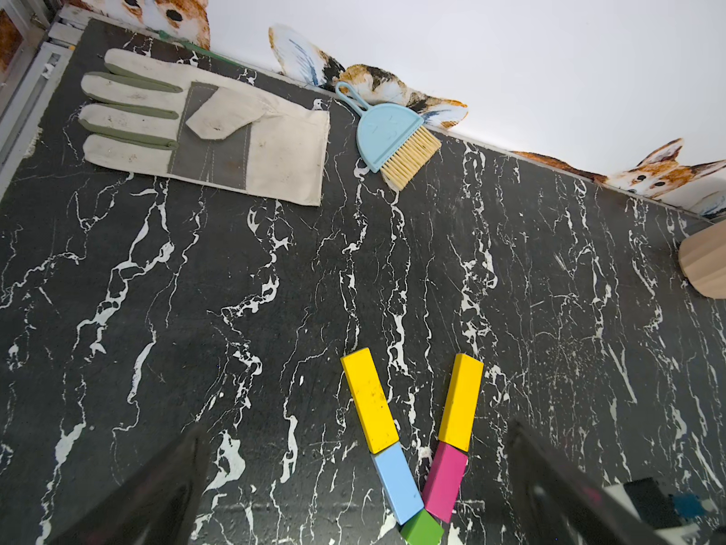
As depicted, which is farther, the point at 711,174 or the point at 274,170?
the point at 711,174

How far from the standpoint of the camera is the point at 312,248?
34.2cm

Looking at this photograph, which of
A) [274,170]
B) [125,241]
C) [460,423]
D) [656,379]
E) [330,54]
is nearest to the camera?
[125,241]

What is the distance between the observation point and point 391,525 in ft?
0.97

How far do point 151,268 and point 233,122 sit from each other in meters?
0.17

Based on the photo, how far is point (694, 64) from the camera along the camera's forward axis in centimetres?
37.1

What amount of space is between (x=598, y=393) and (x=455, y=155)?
1.175ft

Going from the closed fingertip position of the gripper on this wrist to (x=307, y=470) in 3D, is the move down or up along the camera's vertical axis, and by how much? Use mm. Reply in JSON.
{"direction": "down", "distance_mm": 124}

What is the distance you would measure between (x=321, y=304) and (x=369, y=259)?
76 mm

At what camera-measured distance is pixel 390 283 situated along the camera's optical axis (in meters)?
0.36

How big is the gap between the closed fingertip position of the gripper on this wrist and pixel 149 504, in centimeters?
5.4

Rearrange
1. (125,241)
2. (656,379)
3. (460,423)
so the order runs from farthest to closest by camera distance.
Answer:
1. (656,379)
2. (460,423)
3. (125,241)

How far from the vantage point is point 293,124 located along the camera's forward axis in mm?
368

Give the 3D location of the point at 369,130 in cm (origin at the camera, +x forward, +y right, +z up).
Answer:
(40.3, 0.7, 17.8)

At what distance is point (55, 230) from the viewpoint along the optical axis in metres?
0.27

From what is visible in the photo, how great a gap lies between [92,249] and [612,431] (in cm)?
62.3

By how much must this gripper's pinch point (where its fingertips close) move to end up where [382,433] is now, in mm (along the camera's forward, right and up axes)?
(205, 19, -98)

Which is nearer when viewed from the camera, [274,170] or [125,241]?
[125,241]

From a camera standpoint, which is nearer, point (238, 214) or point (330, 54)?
point (238, 214)

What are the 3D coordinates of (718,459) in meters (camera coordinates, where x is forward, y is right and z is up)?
(0.442, 0.504, -0.247)

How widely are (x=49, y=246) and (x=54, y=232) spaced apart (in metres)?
0.01

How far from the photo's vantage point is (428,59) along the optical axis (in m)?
0.39

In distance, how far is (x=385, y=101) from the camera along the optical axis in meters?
0.43

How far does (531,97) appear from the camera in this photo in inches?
16.76

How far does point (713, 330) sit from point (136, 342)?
823mm

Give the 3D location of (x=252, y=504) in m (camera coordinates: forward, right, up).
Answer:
(0.268, -0.096, -0.188)

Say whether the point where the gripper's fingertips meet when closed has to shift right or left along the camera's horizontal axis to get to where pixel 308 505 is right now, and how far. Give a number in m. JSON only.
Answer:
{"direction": "left", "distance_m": 0.049}
